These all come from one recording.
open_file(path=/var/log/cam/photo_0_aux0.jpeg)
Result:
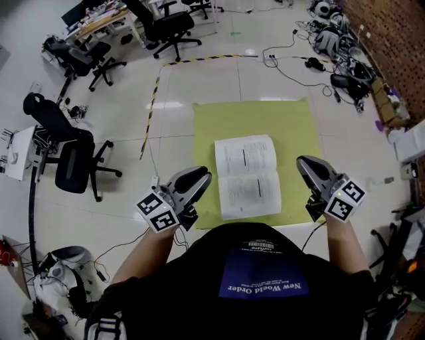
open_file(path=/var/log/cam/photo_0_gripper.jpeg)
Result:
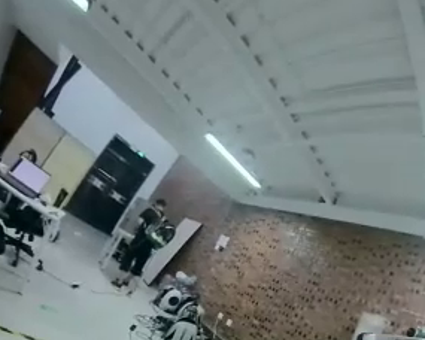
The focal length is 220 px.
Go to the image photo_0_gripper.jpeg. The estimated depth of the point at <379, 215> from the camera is 2.49 m.
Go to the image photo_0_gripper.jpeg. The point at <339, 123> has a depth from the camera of 2.28 m.
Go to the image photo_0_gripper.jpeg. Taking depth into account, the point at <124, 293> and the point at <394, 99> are 4.47 m apart.
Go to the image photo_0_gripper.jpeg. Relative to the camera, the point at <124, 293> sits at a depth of 3.46 m.
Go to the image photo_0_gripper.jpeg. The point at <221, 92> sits 3.21 m from the camera.
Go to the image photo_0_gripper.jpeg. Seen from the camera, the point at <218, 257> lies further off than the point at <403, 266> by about 2.56 m.
